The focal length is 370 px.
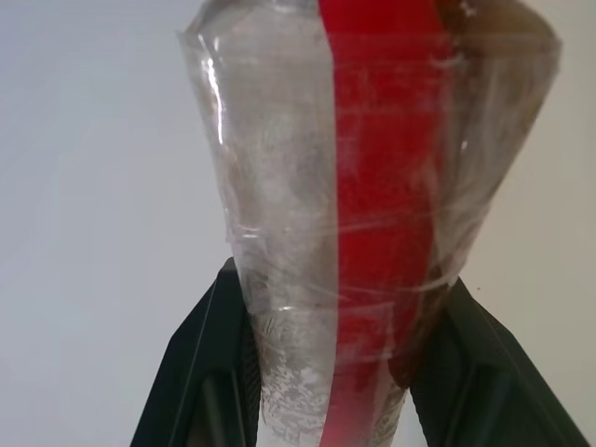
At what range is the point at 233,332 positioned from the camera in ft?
0.22

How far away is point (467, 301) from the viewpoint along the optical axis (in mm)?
70

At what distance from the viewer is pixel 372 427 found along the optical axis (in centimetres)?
8.2

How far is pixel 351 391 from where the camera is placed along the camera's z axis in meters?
0.07

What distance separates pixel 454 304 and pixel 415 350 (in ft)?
0.04

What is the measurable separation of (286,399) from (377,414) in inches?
0.78

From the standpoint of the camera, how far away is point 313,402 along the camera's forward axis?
7.5 centimetres

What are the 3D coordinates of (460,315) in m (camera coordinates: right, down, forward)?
(0.029, 0.016, 0.067)

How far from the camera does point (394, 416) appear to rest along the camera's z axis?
0.09m

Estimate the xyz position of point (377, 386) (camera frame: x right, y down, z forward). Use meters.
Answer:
(0.015, 0.031, 0.071)

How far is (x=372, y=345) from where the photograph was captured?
0.213 feet

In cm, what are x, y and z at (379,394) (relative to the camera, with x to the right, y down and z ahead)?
(1.6, 3.4, 7.3)

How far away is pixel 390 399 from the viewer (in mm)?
77

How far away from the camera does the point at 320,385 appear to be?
0.236 feet
